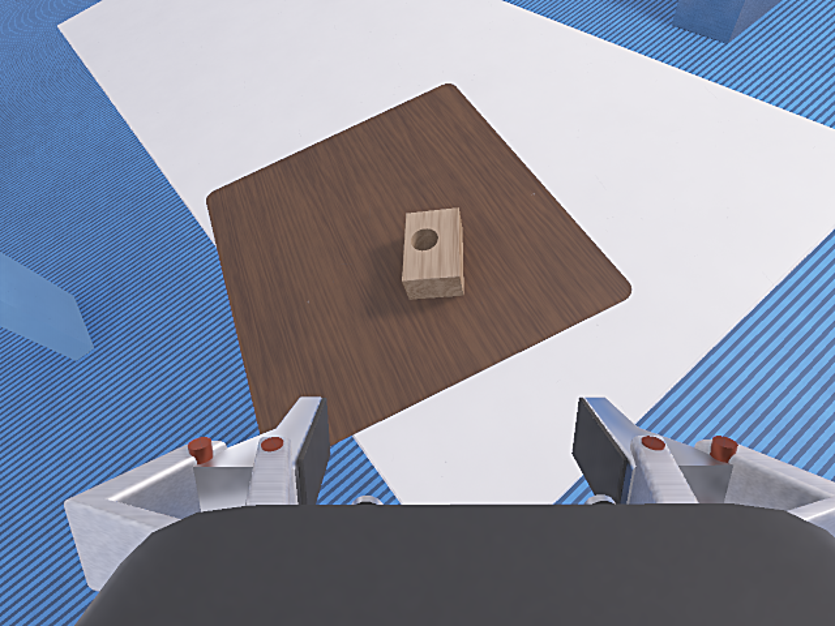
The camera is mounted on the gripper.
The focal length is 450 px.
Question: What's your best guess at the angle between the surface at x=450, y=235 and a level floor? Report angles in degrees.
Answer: 0 degrees

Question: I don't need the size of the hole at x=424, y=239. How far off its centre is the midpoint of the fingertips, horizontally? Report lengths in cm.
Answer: 24 cm

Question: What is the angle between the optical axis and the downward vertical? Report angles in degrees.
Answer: 31 degrees

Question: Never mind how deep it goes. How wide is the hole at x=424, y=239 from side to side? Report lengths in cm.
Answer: 3 cm

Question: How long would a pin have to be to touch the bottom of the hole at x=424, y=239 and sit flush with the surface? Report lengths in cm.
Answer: 2 cm

